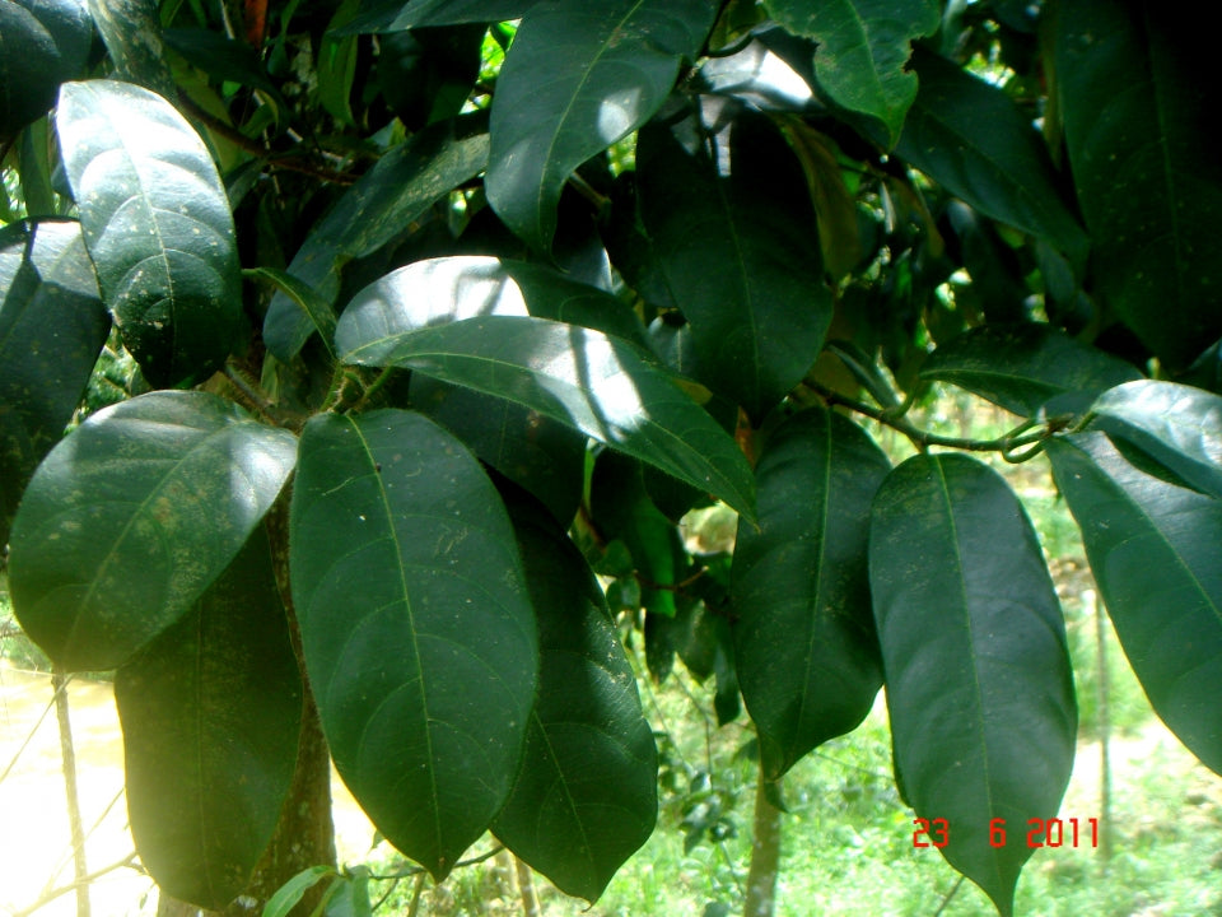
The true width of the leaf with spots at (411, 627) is 9 cm.
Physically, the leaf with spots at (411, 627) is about 18 cm in length.
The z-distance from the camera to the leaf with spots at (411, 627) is 60 cm.
